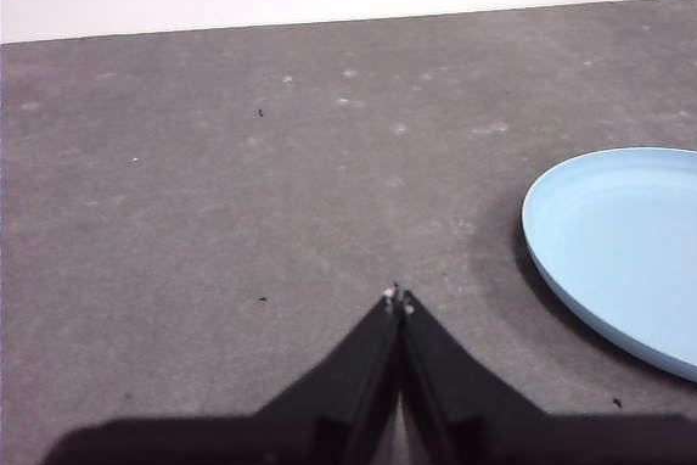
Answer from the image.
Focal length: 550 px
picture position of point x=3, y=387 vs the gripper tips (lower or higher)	lower
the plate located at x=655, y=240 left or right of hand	right
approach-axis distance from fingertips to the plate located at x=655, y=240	198 mm
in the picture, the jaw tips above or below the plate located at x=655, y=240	below
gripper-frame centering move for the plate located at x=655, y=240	right 153 mm, down 69 mm
